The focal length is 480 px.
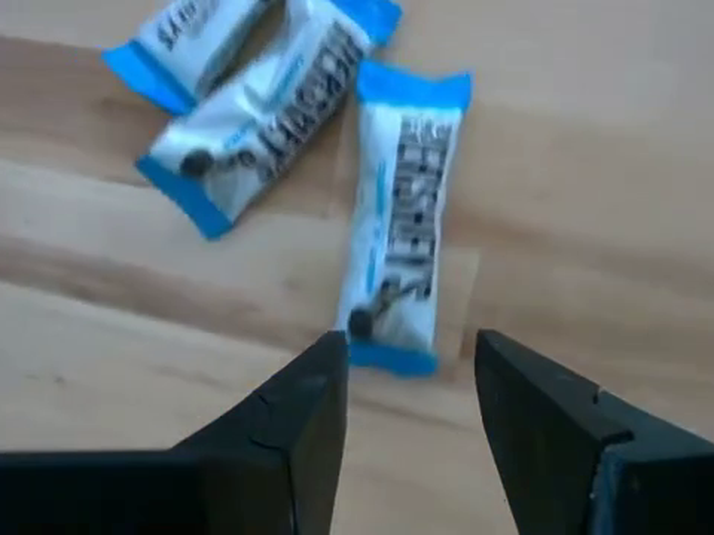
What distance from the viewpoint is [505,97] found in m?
0.143

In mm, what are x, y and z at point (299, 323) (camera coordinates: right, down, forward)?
(-19, 18, 160)

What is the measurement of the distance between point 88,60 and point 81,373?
112 mm

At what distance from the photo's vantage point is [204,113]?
14.3cm

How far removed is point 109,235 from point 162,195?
0.083 feet

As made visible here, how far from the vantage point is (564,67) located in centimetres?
13.9

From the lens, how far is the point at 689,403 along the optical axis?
0.450 ft

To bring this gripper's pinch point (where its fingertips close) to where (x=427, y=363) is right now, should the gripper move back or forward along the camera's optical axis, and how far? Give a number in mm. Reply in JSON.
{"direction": "forward", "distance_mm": 35}

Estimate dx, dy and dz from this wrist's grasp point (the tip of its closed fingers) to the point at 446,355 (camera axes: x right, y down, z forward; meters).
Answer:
(0.014, 0.009, 0.042)

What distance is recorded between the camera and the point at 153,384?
17.3 cm

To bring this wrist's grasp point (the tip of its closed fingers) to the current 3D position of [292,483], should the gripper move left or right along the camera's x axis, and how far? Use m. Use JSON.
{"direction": "left", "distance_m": 0.022}

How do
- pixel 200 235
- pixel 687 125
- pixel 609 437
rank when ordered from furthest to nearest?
1. pixel 200 235
2. pixel 687 125
3. pixel 609 437

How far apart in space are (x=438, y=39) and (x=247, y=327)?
111 mm

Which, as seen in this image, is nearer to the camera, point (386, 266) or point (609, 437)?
point (609, 437)

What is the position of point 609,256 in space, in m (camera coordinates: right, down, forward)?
(0.075, -0.003, 0.139)

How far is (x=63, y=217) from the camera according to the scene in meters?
0.176

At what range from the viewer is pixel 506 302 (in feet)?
0.480

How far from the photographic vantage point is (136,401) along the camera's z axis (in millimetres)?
174

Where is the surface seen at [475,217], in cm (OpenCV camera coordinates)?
(3.6, -1.5, 14.7)

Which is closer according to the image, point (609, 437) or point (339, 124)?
point (609, 437)

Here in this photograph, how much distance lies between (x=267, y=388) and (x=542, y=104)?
116 mm

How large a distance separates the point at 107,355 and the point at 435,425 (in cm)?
11.8

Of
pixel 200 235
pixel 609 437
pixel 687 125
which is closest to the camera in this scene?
pixel 609 437

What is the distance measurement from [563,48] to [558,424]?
0.117m

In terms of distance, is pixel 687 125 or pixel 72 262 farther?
pixel 72 262

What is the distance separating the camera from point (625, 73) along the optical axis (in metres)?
0.136

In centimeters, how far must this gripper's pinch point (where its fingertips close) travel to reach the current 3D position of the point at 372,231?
4.3
